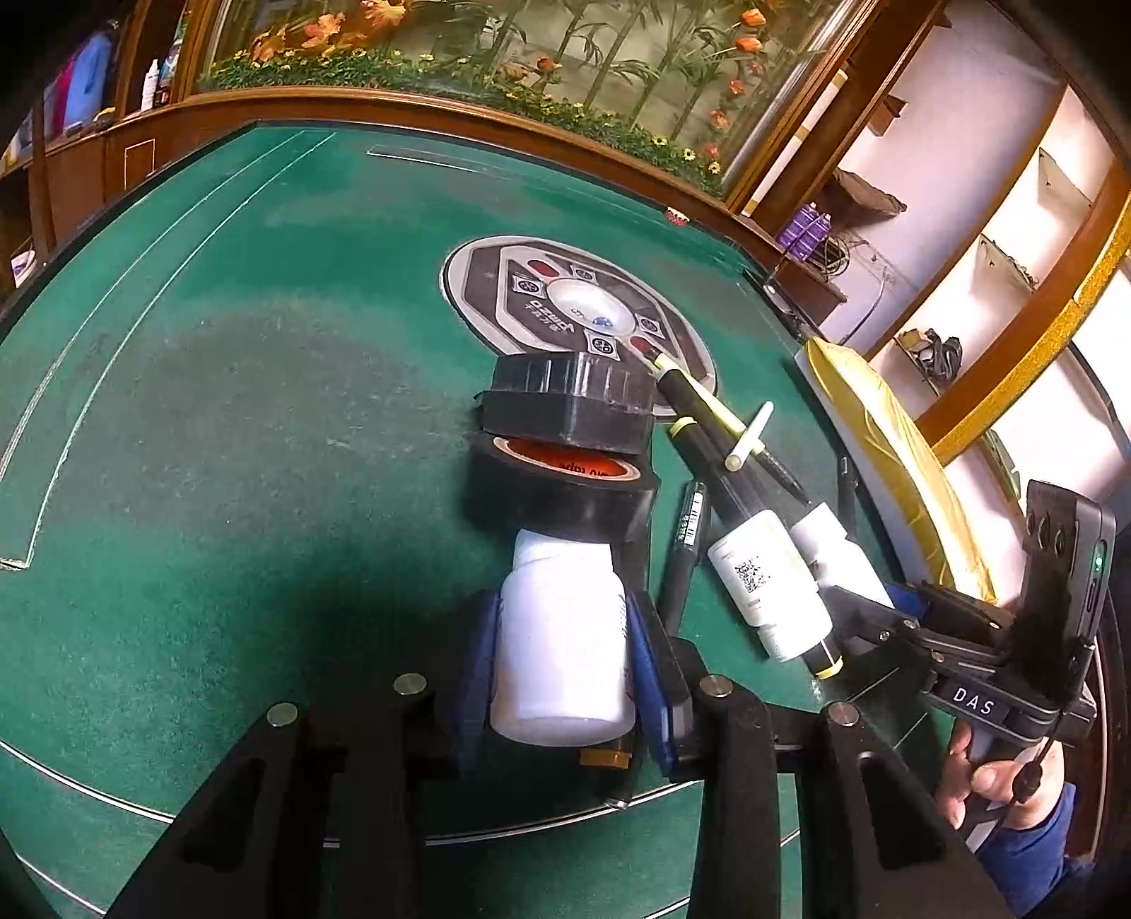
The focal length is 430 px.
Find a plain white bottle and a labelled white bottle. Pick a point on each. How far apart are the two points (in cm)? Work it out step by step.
Plain white bottle: at (560, 642), depth ≈ 9.2 cm
Labelled white bottle: at (767, 587), depth ≈ 14.3 cm
Gap in the image plane ≈ 7.6 cm
Depth gap = 14.3 - 9.2 = 5.1 cm
Distance = √(gap in the image plane² + depth gap²) = √(7.6² + 5.1²) = 9.2 cm
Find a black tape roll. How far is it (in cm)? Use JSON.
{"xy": [560, 487], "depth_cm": 10.8}
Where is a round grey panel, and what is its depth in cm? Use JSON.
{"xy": [572, 304], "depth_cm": 25.2}
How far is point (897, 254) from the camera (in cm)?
107.9
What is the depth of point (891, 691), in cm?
17.9
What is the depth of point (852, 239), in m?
1.241
